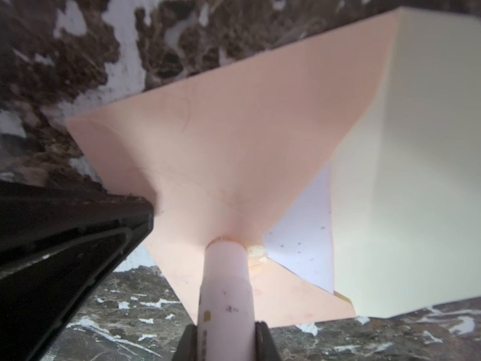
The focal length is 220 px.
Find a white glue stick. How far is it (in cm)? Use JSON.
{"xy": [226, 326], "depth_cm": 8.2}
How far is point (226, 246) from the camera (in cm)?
10.8
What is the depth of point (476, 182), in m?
0.089
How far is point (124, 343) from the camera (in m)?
0.190
